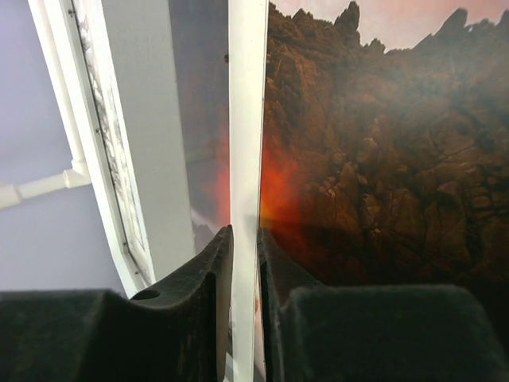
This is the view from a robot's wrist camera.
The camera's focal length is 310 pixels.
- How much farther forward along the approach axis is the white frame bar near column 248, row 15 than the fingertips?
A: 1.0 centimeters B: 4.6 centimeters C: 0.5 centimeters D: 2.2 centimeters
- B: 4.6 centimeters
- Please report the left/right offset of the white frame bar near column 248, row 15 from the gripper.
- 0.3 centimeters to the right
